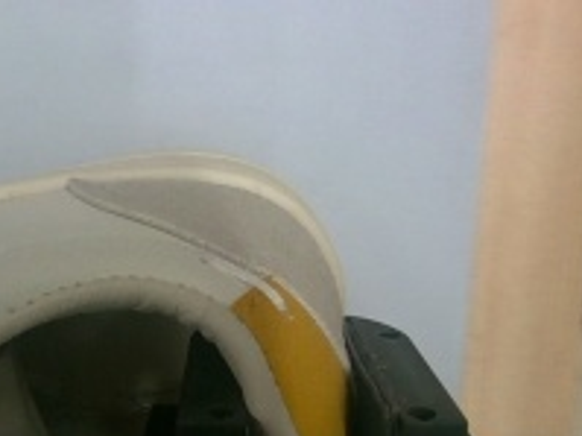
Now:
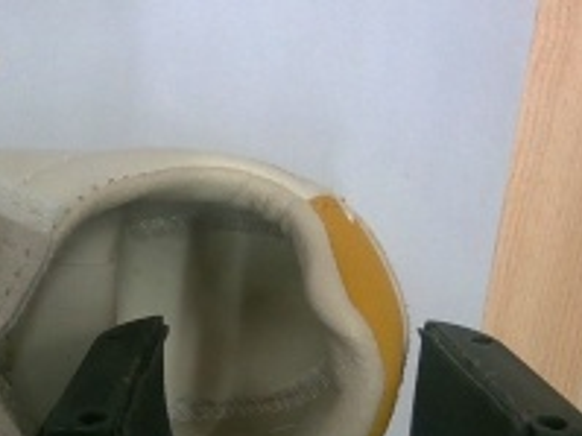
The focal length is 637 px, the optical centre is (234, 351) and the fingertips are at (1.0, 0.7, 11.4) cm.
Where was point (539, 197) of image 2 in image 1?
[519, 162]
